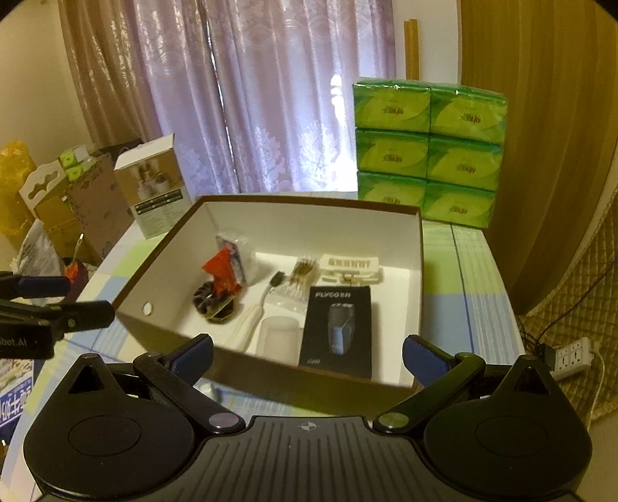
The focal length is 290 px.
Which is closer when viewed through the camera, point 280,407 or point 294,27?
point 280,407

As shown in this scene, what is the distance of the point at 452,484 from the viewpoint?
0.111 ft

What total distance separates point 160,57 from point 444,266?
1.571m

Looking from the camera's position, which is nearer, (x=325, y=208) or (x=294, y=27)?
(x=325, y=208)

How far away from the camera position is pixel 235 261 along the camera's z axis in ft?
1.392

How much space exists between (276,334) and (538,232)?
72.3 centimetres

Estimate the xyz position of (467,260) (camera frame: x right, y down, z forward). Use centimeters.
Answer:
(26.7, 1.3, 43.7)

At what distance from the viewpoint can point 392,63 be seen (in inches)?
40.83

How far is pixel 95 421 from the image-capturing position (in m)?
0.043

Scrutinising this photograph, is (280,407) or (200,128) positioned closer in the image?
(280,407)

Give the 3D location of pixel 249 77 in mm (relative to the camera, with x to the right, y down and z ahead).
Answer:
(-283, -845, 1204)

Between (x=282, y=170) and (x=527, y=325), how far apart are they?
4.420ft

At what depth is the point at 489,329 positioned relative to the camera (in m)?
0.336

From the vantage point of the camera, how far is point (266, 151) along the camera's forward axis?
4.732 ft

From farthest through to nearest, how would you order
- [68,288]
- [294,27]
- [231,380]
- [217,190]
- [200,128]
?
[217,190]
[200,128]
[294,27]
[231,380]
[68,288]

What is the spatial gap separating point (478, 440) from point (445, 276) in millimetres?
417

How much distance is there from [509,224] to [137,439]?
0.787 meters

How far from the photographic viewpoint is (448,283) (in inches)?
16.06

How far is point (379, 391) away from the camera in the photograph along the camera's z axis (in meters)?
0.206

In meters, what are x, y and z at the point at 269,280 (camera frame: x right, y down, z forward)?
(-0.062, 0.046, 0.455)

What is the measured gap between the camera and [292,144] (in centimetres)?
143.9

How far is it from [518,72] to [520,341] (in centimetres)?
49.3

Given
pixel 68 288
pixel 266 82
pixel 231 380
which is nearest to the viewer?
pixel 68 288
